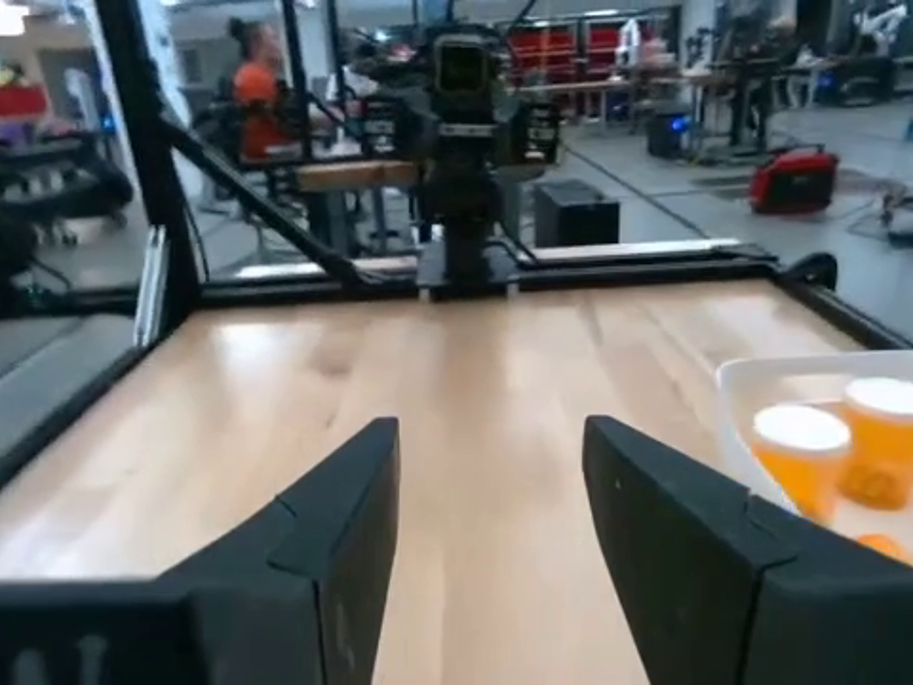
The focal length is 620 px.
The pale round cap at (796,429) lies ahead of the gripper tips, along the gripper axis, by 0.191 meters.
To reach the pale round cap at (796,429), the hand has to go right.
